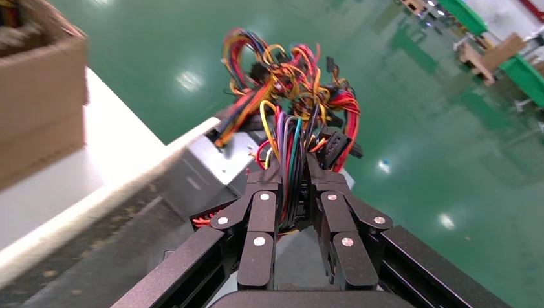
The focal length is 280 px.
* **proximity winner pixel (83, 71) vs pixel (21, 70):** pixel (21, 70)
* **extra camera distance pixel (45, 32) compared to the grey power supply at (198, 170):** 7 cm
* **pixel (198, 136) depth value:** 32 cm
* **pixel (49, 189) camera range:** 48 cm
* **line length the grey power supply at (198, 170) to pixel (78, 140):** 33 cm
